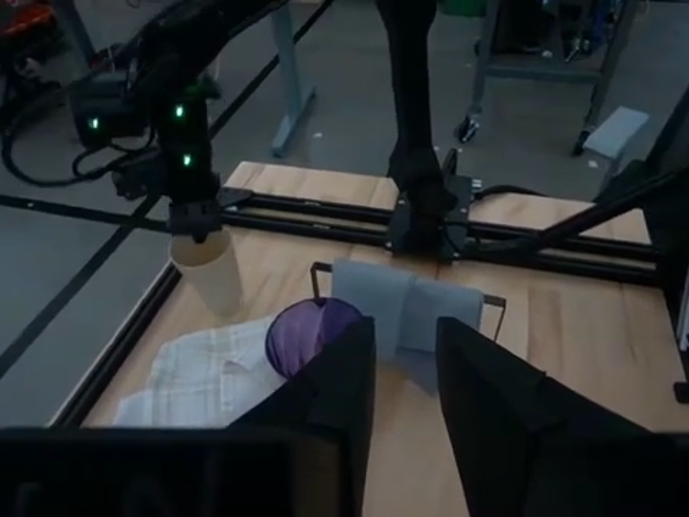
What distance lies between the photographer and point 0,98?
2963 millimetres

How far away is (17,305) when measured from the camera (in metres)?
1.960

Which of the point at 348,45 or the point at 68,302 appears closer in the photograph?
the point at 68,302

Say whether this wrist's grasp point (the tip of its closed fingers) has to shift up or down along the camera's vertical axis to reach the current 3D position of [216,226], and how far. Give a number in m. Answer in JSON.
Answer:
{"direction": "up", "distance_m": 0.057}

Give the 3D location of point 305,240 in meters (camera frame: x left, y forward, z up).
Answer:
(0.066, 0.799, 0.031)

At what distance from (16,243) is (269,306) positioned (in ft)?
6.901

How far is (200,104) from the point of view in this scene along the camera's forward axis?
20.18 inches

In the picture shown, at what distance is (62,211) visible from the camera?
7.879 feet

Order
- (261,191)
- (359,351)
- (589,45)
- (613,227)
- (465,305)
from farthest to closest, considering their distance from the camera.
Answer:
(589,45) → (261,191) → (613,227) → (465,305) → (359,351)

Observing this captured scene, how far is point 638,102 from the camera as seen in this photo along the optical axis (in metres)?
2.680

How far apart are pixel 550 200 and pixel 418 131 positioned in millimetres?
349

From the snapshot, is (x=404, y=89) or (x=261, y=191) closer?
(x=404, y=89)

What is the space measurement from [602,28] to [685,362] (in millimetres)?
3302

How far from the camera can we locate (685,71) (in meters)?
2.949

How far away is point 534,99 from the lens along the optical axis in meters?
2.889

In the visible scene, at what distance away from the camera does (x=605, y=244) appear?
723 millimetres

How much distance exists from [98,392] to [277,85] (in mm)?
2975

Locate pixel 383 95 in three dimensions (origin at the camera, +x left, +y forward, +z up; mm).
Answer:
(-261, 3042, 1068)

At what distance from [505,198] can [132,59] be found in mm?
625

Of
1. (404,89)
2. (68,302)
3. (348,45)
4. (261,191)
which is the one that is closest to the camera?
(404,89)

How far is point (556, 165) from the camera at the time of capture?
2382mm

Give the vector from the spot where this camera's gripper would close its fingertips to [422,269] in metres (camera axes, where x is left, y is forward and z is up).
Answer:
(-0.108, 0.623, 0.003)

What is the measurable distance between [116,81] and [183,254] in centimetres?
21.0

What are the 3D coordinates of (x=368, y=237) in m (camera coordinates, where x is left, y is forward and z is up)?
(-0.040, 0.768, 0.034)

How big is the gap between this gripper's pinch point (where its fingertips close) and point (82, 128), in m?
0.505

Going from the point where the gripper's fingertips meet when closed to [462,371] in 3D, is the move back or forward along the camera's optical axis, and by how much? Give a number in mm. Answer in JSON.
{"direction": "back", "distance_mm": 26}

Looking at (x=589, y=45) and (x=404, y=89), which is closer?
(x=404, y=89)
